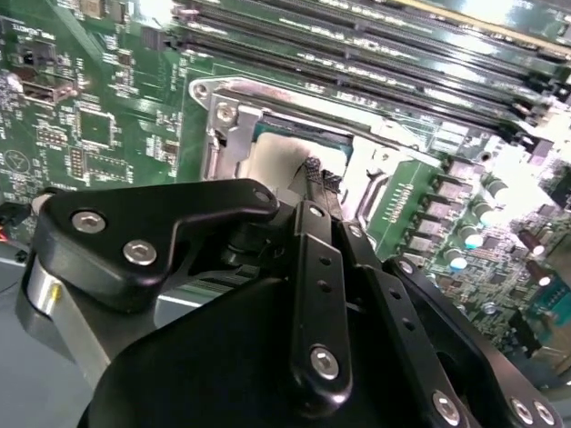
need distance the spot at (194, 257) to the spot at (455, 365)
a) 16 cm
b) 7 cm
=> b)
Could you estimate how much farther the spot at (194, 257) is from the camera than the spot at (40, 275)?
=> 3 cm
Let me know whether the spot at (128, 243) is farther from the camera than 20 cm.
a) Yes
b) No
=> b)
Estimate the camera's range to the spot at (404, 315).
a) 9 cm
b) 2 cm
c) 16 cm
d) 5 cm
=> a)
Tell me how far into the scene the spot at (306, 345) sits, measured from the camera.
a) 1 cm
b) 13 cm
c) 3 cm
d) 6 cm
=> d)
